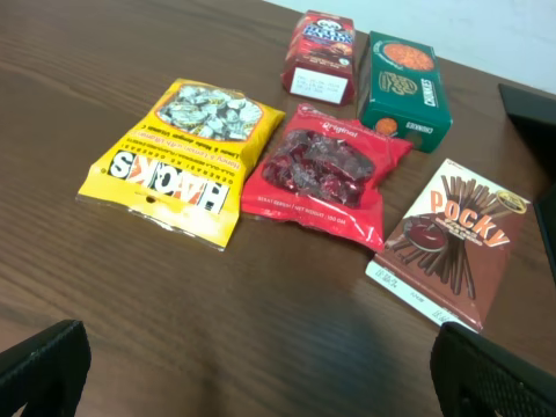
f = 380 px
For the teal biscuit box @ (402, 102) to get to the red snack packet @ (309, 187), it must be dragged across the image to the left.
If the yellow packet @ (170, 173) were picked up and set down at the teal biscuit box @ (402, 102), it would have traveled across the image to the right.
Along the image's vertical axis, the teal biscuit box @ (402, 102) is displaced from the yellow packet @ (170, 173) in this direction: up.
